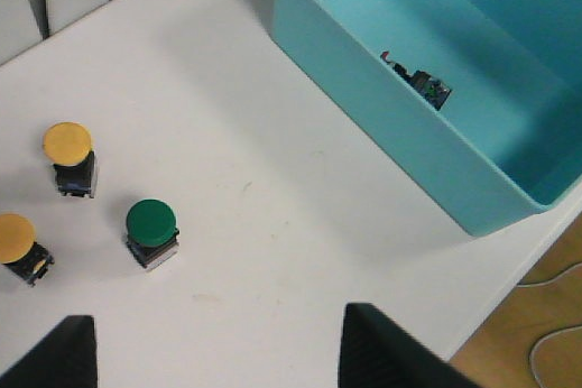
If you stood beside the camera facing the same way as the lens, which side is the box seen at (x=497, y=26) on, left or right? right
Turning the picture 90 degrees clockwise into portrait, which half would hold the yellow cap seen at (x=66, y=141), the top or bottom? top
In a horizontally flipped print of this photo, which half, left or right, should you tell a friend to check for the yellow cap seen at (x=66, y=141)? right
